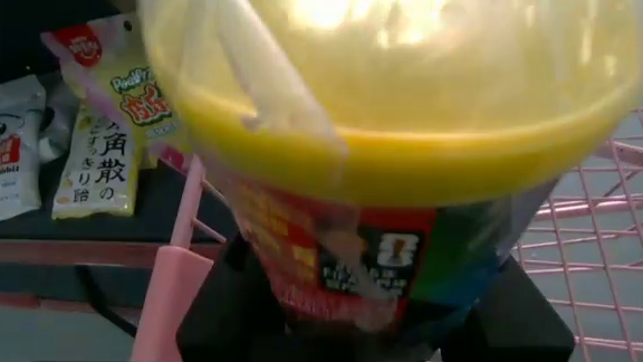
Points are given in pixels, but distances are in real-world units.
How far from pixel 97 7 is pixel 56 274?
78.5cm

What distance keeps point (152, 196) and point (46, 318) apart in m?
0.848

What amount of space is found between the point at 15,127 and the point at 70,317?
67.2 centimetres

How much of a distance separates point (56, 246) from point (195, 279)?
1.423 feet

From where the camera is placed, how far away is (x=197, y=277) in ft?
0.526

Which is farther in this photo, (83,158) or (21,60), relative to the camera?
(21,60)

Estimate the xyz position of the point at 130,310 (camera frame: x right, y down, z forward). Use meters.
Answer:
(-0.446, 0.300, 0.856)

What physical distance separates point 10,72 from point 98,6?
11.36 inches

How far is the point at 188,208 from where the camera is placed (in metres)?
0.170

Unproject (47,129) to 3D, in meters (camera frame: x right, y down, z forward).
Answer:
(-0.404, -0.077, 0.538)

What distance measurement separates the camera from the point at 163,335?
0.142 meters

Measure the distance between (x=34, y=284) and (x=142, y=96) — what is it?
94.6 centimetres

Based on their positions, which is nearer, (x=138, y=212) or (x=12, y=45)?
(x=138, y=212)

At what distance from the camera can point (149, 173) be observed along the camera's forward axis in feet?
1.556

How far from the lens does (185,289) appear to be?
0.507 feet

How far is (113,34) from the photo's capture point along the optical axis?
12.28 inches

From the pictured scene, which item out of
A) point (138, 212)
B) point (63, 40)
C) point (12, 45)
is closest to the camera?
point (63, 40)

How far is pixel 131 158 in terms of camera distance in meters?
0.465

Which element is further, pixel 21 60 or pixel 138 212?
pixel 21 60

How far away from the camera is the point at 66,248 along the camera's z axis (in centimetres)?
47.7

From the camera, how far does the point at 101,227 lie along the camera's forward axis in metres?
0.454

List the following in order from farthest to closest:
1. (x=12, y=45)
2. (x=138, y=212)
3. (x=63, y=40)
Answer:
(x=12, y=45), (x=138, y=212), (x=63, y=40)

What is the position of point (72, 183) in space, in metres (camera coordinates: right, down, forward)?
(-0.322, 0.004, 0.472)
